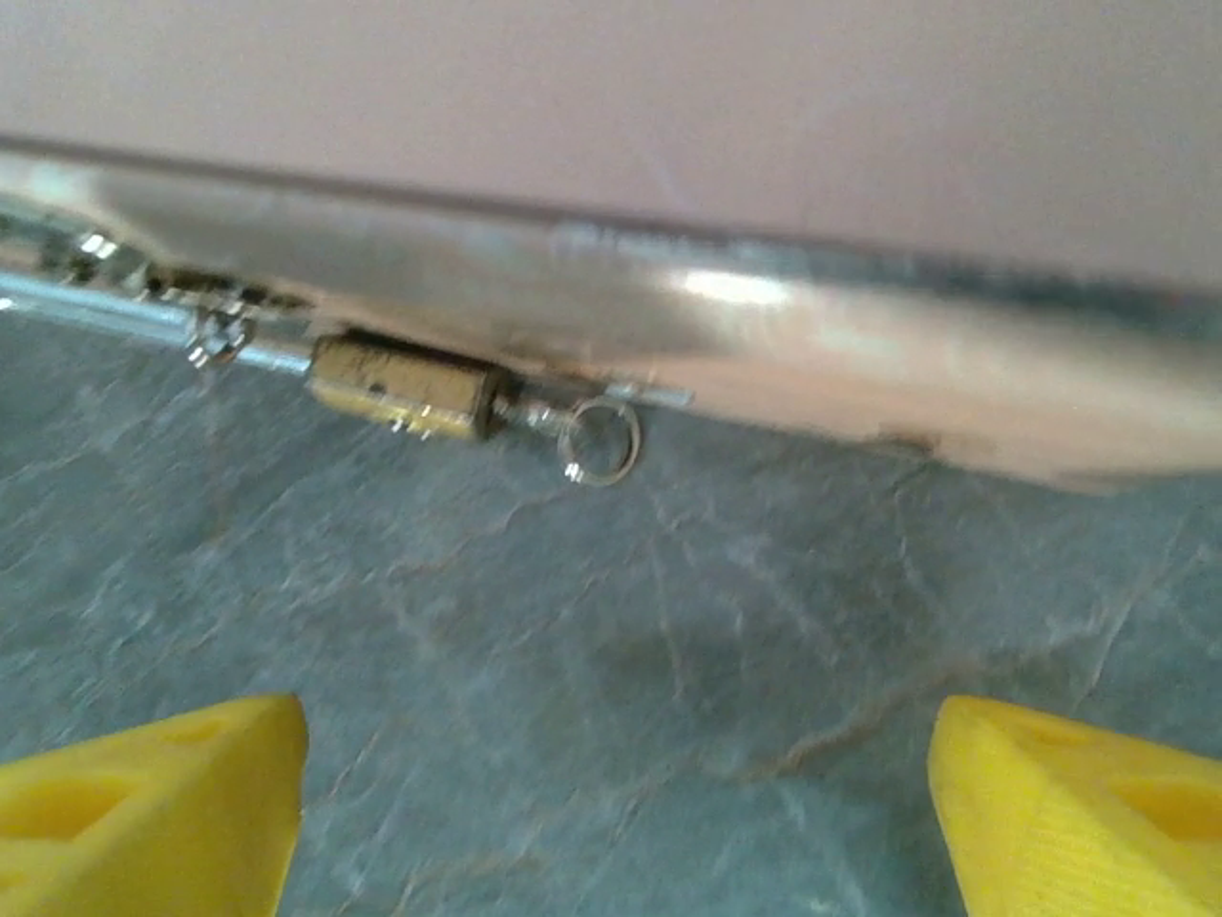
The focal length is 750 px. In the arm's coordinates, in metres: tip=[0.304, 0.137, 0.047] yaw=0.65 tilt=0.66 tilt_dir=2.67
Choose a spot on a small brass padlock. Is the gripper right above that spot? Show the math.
Small brass padlock: pixel (407, 386)
Where the gripper would land: (684, 687)
Gap right in the image: about -0.036 m
Gap up in the image: about 0.047 m
Image right, in the arm's axes = (cos(yaw), sin(yaw)) = (cos(0.65), sin(0.65)) = (0.796, 0.605)
Image up, in the arm's axes = (-sin(yaw), cos(yaw)) = (-0.605, 0.796)
Move = gap right * image right + gap up * image up = -0.036 * (0.796, 0.605) + 0.047 * (-0.605, 0.796) = (-0.057, 0.016) m
New position = tip + move = (0.304, 0.137) + (-0.057, 0.016) = (0.247, 0.153) m
Length of the move = sqrt((-0.057)^2 + 0.016^2) = 0.059 m
Lined up (within 0.02 m)? 0.059 >= 0.02, so no
